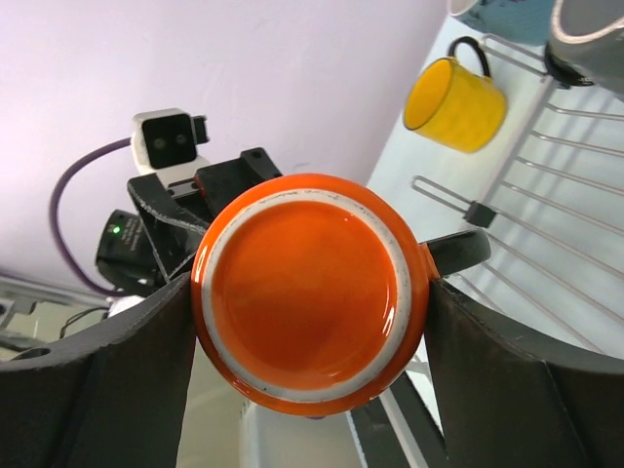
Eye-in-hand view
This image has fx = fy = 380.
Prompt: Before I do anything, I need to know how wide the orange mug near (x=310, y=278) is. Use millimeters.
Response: 77 millimeters.

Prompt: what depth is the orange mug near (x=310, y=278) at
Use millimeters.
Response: 126 millimeters.

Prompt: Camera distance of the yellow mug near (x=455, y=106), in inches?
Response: 16.1 inches.

